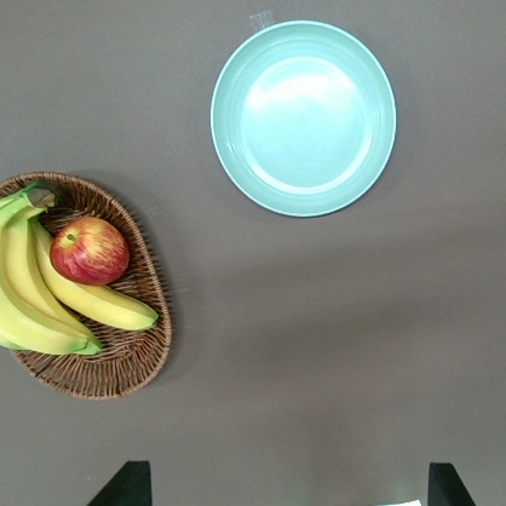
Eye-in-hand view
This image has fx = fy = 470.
How far ahead along the tool axis is the pale mint-green plate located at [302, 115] from the TCP? Answer in metres.
0.370
